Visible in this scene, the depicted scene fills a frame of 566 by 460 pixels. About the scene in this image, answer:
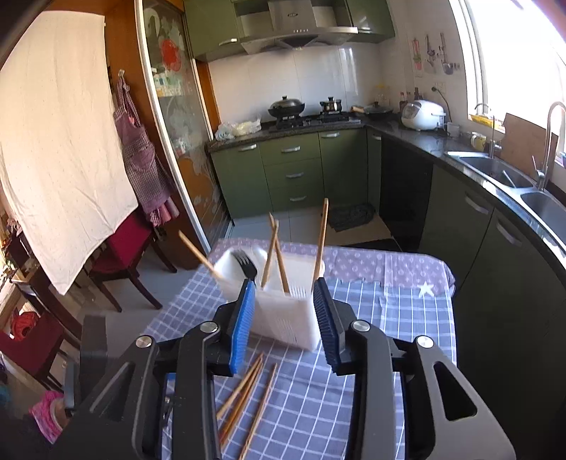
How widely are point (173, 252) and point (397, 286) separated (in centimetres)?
165.6

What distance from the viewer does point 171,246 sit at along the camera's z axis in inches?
62.50

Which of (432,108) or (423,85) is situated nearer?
(432,108)

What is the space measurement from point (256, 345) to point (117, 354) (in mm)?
1435

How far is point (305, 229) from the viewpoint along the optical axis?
6.028 ft

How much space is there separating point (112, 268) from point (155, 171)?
690 millimetres

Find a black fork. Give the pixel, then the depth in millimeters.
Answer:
(247, 265), 321 millimeters

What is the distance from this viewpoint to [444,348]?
0.249 meters

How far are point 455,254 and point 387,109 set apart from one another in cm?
141.7

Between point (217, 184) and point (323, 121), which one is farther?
point (217, 184)

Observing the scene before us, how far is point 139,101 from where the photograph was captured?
885 millimetres

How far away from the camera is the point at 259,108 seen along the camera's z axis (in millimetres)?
1882

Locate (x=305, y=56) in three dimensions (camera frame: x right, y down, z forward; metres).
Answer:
(0.234, -1.705, 1.578)

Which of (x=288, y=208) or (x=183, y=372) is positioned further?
(x=288, y=208)

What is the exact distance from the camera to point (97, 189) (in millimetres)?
797

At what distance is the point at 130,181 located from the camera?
3.484ft

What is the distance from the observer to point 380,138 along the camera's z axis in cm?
128.5

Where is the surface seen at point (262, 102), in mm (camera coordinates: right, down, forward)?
(-183, -1279, 1843)

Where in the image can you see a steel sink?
(495, 166)
